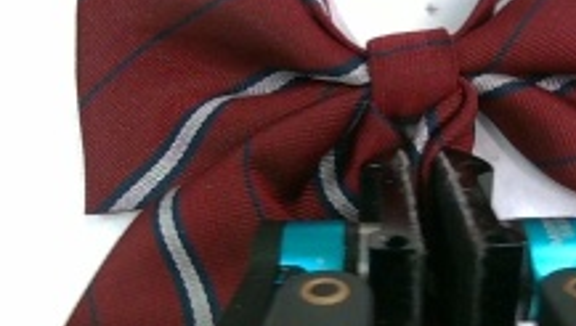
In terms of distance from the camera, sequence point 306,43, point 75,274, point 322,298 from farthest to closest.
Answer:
point 75,274
point 306,43
point 322,298

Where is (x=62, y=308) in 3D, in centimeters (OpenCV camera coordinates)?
(-4.4, 2.9, 11.8)

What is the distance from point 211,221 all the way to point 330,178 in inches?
0.83

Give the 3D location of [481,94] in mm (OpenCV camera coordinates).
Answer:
(32, -11, 91)

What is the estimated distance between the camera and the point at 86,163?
12.2 cm

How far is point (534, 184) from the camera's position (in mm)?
101

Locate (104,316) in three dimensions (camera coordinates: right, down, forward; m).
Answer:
(-0.030, 0.026, 0.101)

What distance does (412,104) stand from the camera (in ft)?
0.303

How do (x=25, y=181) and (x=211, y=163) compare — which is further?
(x=25, y=181)

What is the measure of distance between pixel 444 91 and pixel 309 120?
2.2 cm

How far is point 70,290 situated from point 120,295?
0.025m

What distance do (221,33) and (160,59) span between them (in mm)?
12

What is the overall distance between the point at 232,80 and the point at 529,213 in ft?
0.191

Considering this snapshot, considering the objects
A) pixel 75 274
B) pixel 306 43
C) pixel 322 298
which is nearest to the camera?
pixel 322 298

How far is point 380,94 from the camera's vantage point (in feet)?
0.304

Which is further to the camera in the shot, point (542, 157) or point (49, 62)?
point (49, 62)

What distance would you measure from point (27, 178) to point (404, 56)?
0.081 meters

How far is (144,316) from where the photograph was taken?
98mm

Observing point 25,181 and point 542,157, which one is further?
point 25,181

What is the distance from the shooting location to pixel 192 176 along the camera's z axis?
0.100m

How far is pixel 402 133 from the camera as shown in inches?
3.78

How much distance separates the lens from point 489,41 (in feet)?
0.290

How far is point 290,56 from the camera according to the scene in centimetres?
9.4
